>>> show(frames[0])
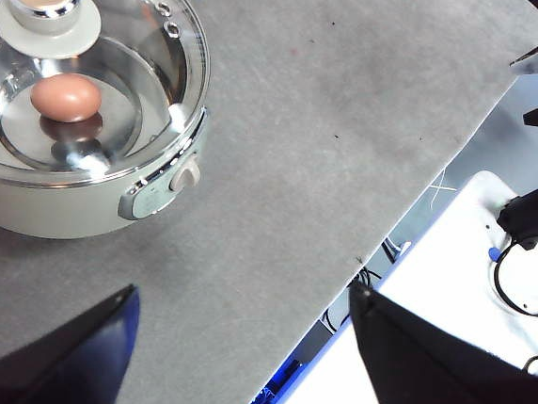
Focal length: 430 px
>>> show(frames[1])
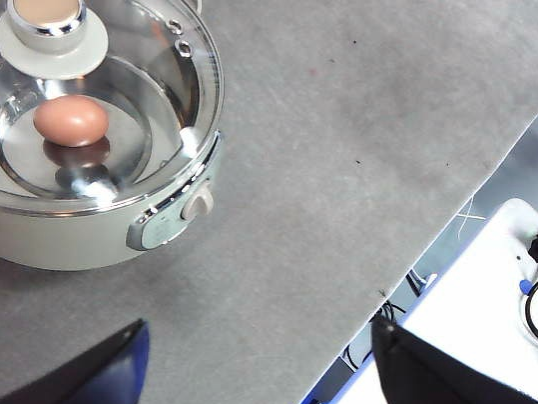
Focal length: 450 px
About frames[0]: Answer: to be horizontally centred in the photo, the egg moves right.
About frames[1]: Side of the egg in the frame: left.
